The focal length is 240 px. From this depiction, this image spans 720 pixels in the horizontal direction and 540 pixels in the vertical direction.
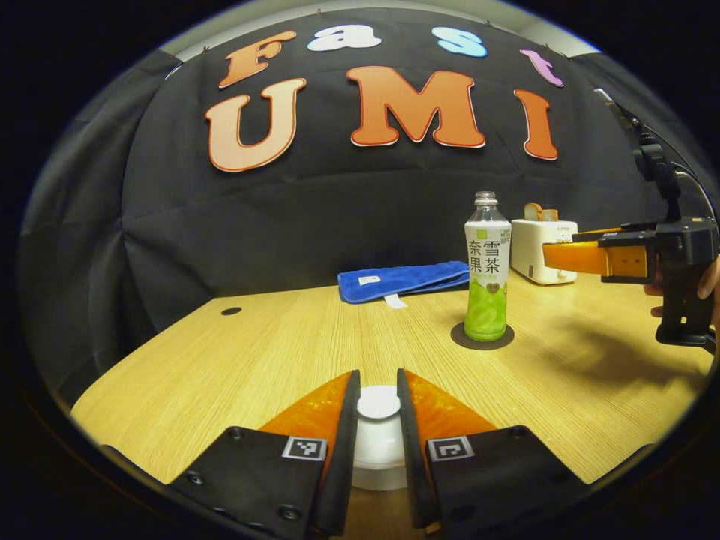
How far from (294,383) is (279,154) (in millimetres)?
611

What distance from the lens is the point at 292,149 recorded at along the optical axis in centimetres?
55.7

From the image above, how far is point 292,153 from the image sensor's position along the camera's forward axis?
0.561 metres

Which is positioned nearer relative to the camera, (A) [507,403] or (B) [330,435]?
(B) [330,435]

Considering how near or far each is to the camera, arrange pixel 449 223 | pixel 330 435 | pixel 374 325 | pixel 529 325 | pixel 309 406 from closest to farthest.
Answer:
pixel 330 435
pixel 309 406
pixel 529 325
pixel 374 325
pixel 449 223

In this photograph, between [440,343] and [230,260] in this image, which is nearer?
[440,343]

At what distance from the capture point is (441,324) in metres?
0.382

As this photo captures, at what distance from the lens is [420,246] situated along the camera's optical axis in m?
0.627

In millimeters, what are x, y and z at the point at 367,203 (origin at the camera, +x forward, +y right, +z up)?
(598, 19, 195)

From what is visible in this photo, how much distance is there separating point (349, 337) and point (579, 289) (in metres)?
0.528

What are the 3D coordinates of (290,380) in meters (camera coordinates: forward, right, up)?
(0.278, -0.094, -0.165)

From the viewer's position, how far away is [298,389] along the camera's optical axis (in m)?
0.258

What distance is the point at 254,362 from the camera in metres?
0.323

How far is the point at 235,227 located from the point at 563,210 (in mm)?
1014

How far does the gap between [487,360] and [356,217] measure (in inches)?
19.36

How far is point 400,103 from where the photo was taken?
19.07 inches

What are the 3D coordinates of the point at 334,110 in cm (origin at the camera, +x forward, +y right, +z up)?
(51.9, -7.9, 49.4)

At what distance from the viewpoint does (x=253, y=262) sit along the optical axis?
25.77 inches

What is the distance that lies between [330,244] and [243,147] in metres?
0.421

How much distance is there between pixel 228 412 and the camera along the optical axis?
0.205 metres

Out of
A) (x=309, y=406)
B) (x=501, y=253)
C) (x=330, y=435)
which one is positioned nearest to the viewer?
(x=330, y=435)

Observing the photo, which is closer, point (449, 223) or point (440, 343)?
point (440, 343)

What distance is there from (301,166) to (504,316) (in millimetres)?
604
